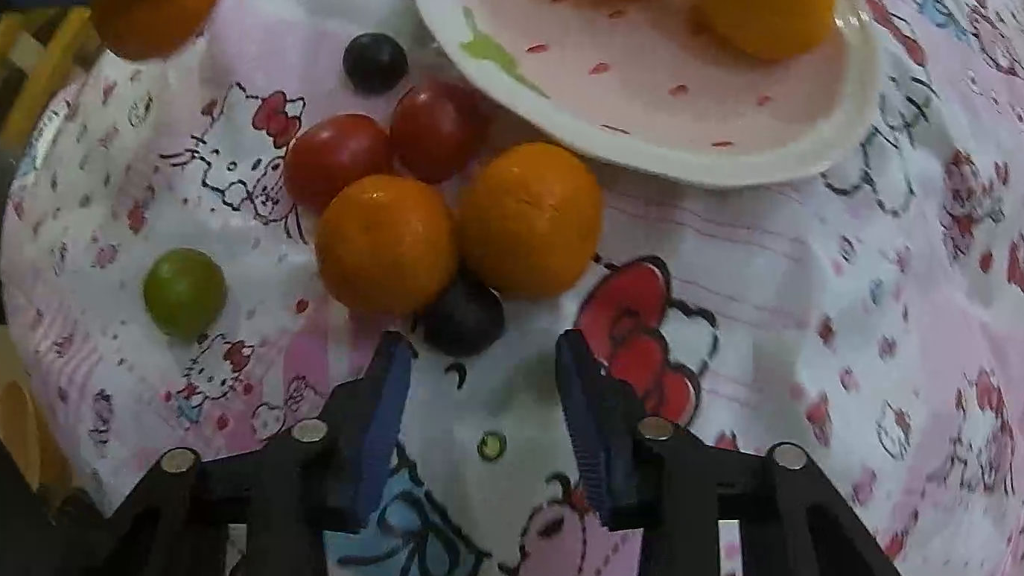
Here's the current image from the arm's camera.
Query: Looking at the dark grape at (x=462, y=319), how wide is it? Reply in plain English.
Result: The dark grape at (x=462, y=319) measures 24 millimeters across.
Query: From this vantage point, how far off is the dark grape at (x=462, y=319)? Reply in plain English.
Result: The distance from the camera to the dark grape at (x=462, y=319) is 126 millimeters.
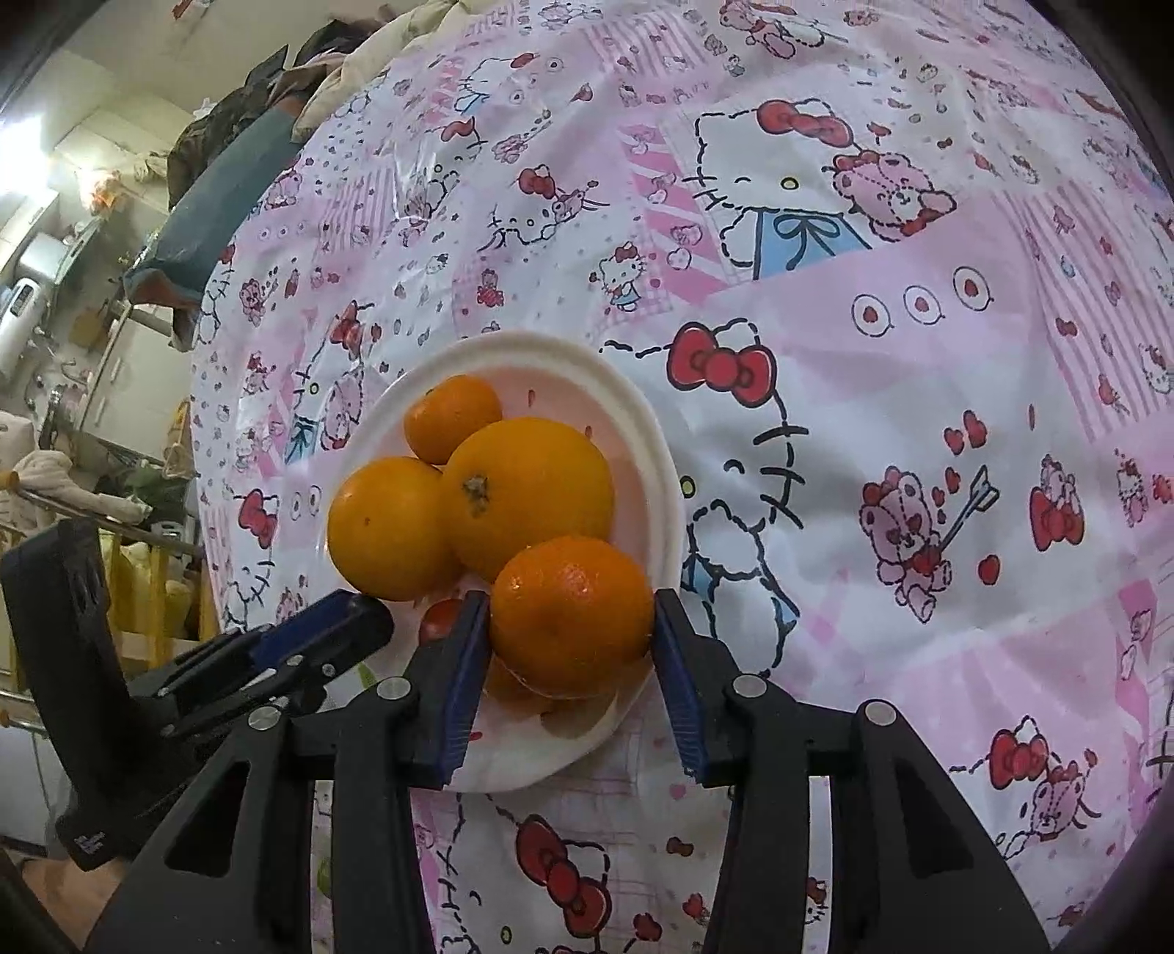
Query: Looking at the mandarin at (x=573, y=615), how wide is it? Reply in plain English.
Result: The mandarin at (x=573, y=615) measures 39 millimeters across.
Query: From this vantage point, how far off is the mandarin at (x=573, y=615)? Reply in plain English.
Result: The distance from the camera to the mandarin at (x=573, y=615) is 102 millimeters.
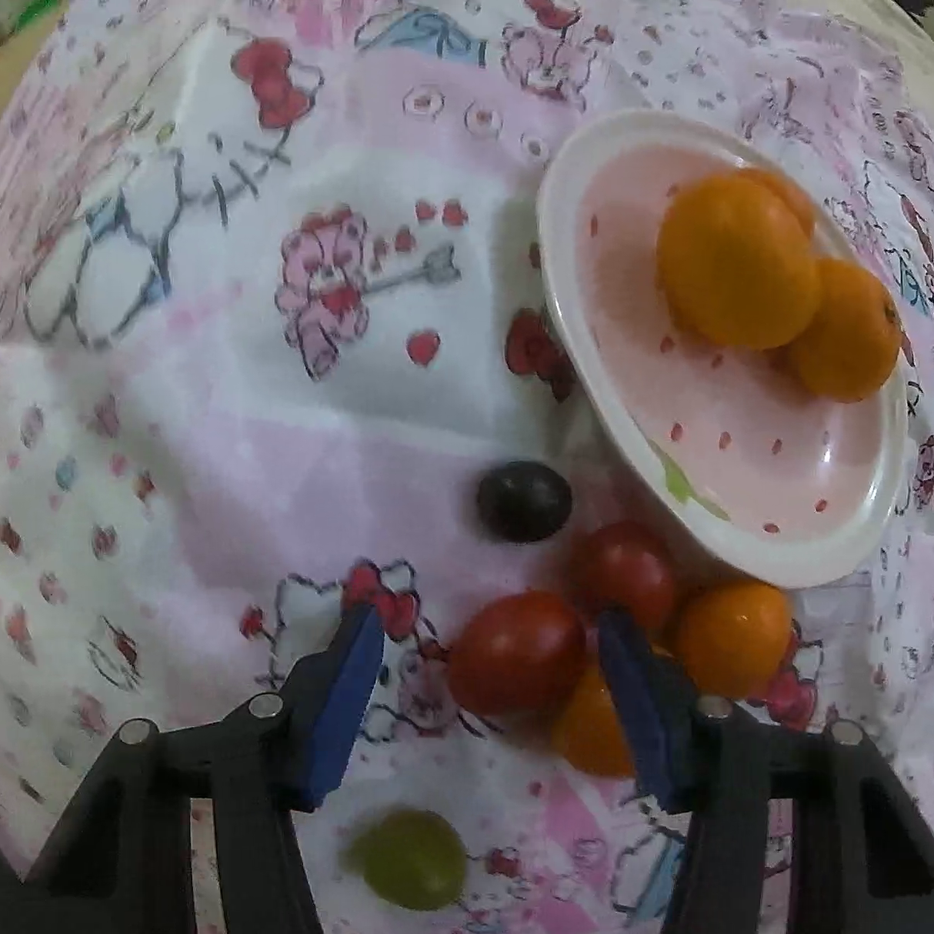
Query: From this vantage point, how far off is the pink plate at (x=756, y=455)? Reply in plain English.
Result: The distance from the camera to the pink plate at (x=756, y=455) is 163 millimeters.
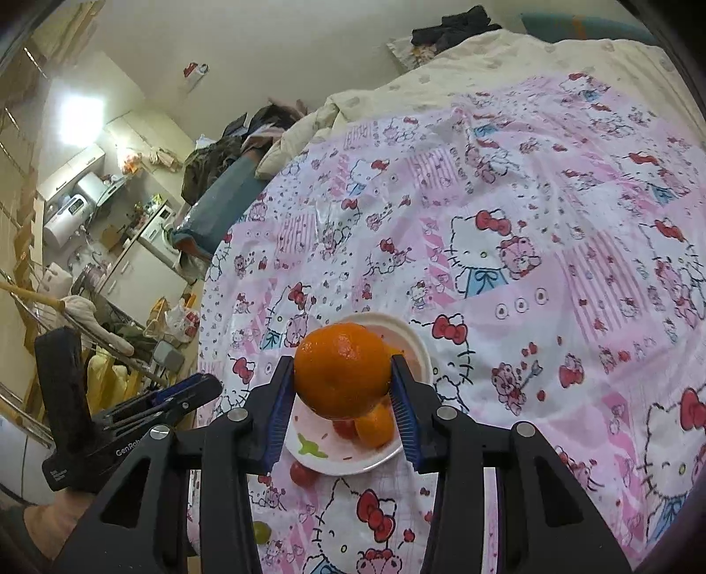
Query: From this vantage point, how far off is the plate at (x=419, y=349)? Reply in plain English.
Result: The distance from the camera to the plate at (x=419, y=349) is 270 millimeters.
